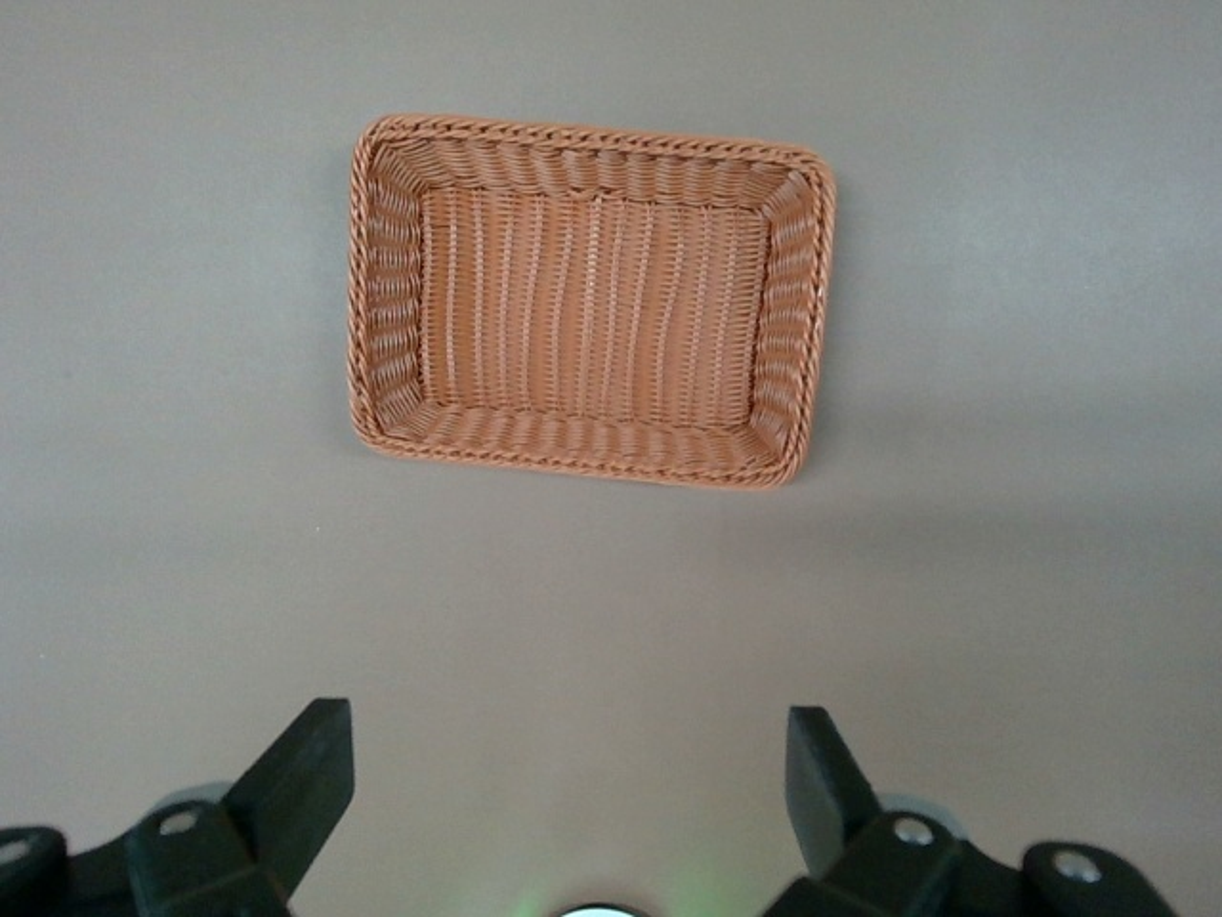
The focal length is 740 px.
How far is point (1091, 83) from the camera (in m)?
0.55
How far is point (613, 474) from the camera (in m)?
0.56
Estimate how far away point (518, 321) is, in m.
0.60
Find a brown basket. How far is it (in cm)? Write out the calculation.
Location: (587, 300)
Edge pixels: (349, 282), (821, 320)
Size in the image = √((821 - 349)² + (320 - 282)²) = 474 px
True size ≈ 34.3 cm
Distance = focal length × true size / size in the image = 740 × 34.3 / 474 = 53.5 cm
